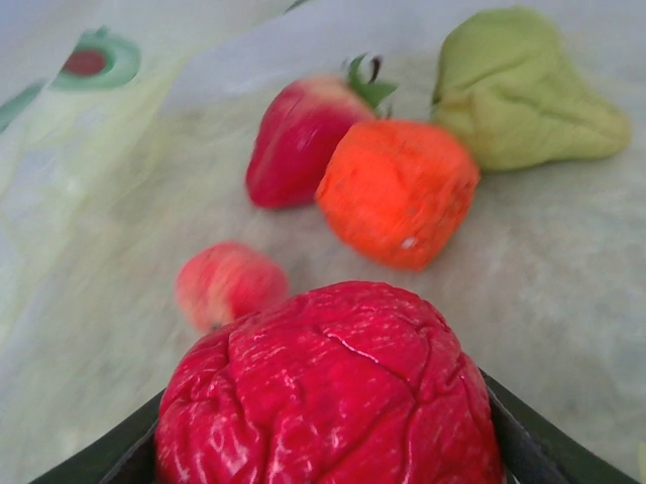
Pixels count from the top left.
Q: Depth-wise, the small pink-red apple @ 230,285 or the wrinkled red fruit @ 327,402: which comes first?
A: The wrinkled red fruit.
Q: Seen from the camera, which is farther off, the strawberry @ 304,142 or the spot at pixel 50,281?
A: The spot at pixel 50,281.
Q: Which object, the green pear @ 525,90 or the spot at pixel 308,324, has more distance to the camera?
A: The green pear @ 525,90.
Q: I want to know how far the spot at pixel 394,207 is from the camera.
A: 139 millimetres.
